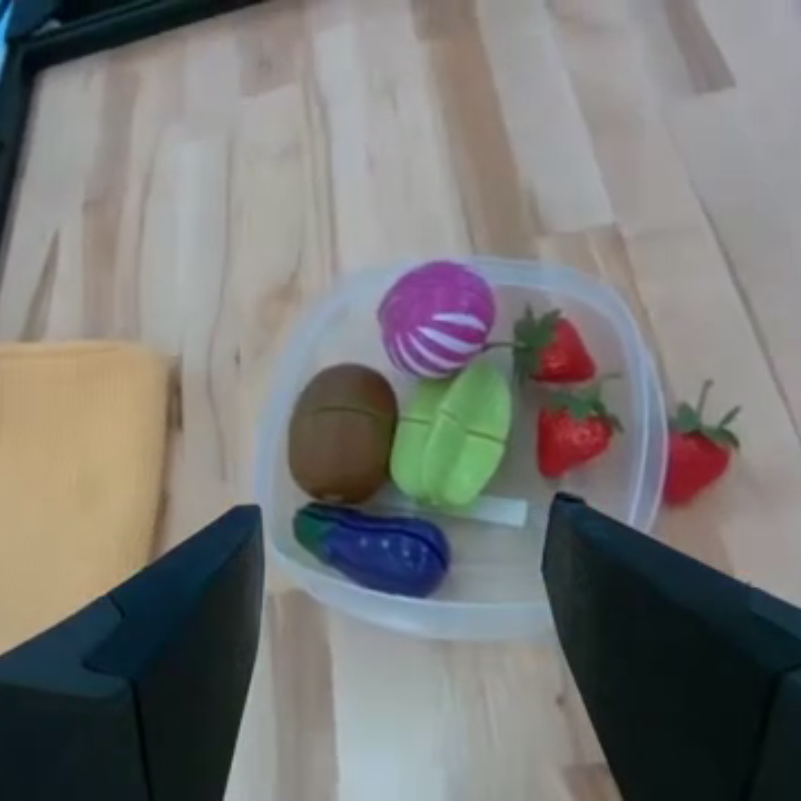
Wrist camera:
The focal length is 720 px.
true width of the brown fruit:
0.046 m
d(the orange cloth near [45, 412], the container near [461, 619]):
0.251 m
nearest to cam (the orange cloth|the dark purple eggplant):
The dark purple eggplant
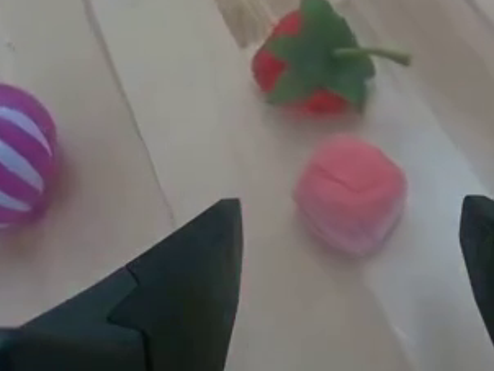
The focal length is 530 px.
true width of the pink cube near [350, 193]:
0.028 m
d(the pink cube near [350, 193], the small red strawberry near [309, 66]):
0.039 m
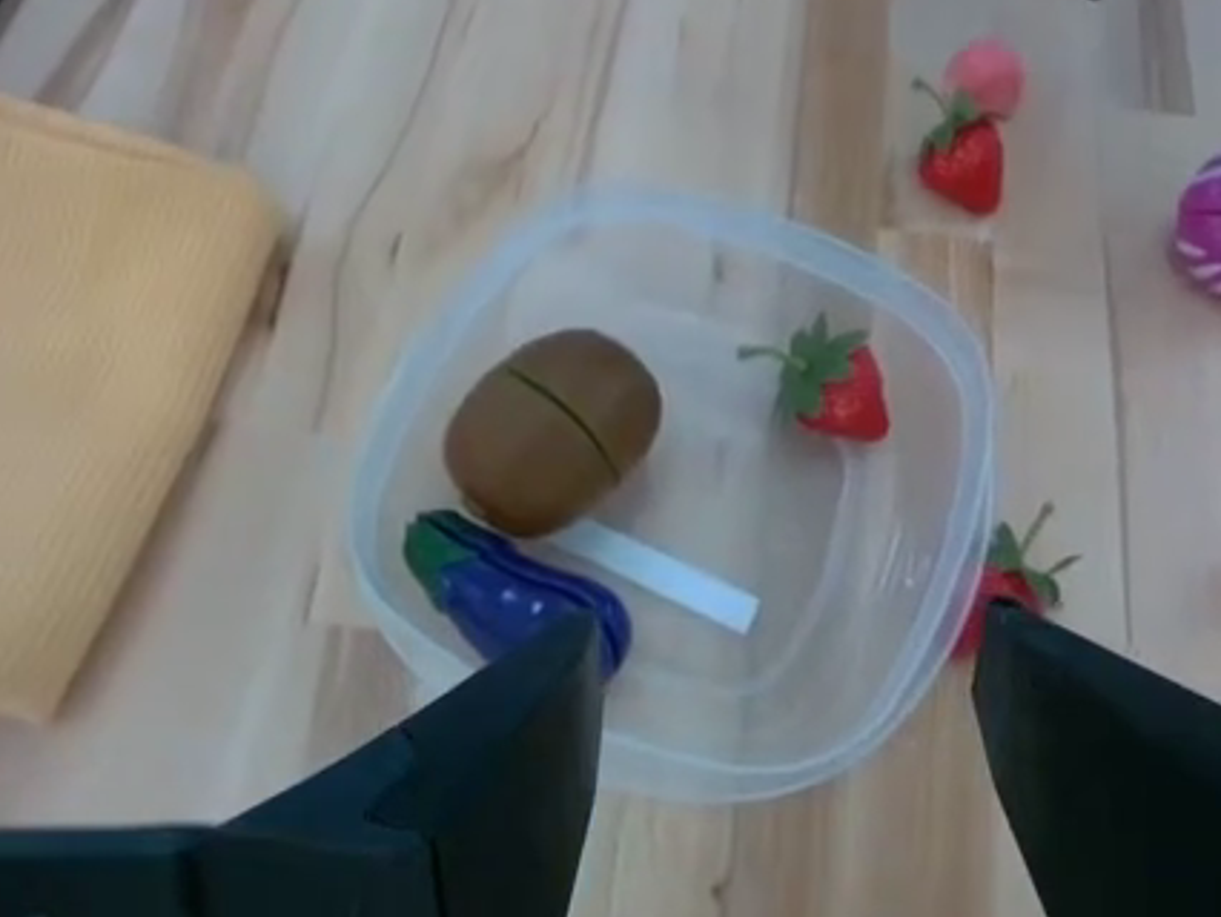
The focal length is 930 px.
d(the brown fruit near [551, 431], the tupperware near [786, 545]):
0.087 m
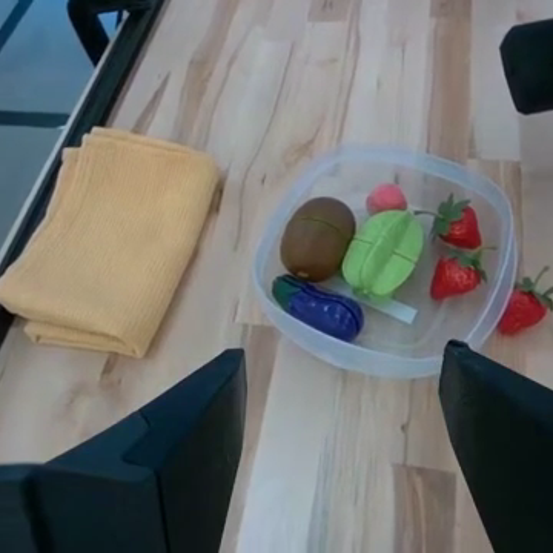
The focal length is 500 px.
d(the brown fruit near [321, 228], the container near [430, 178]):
0.101 m
